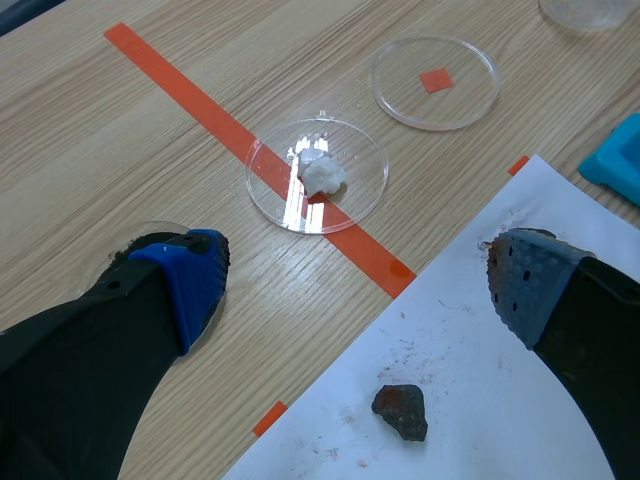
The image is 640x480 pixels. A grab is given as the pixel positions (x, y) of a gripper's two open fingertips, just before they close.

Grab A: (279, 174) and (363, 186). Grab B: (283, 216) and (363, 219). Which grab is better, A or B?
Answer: A

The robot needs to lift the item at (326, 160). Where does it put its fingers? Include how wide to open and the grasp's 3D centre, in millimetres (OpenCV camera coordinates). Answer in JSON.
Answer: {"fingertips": [[317, 136], [329, 217]], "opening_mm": 63, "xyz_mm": [0, -47, 254]}

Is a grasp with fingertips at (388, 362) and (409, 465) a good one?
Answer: Yes

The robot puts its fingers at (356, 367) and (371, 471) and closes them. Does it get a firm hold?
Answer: No

